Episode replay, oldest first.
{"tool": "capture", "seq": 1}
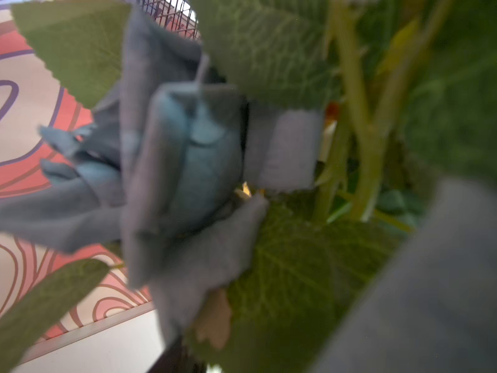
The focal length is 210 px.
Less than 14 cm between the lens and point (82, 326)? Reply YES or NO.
NO
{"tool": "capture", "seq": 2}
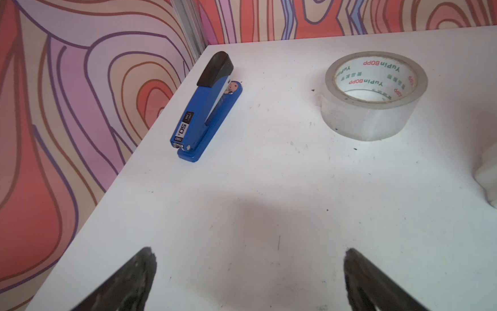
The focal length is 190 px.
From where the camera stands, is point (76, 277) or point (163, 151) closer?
point (76, 277)
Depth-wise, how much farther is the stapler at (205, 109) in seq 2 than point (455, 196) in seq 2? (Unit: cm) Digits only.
7.9
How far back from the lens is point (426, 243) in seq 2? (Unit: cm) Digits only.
15.8
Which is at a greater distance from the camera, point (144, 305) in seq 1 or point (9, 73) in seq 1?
point (144, 305) in seq 1
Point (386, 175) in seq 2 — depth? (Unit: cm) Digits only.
19.4
